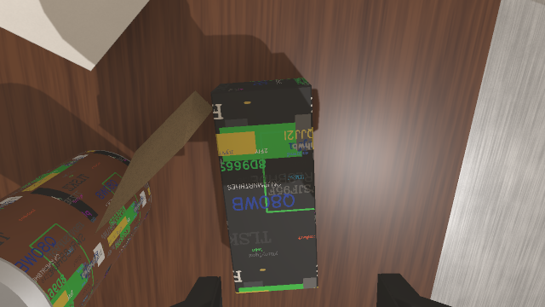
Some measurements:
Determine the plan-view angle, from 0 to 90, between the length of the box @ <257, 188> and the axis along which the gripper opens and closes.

Roughly 87°

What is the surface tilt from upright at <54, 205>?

Roughly 0°

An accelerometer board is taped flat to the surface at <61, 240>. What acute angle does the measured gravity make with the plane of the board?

Roughly 0°

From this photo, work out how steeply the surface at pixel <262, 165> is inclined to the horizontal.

Roughly 0°

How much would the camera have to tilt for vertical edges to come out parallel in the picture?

Roughly 72°

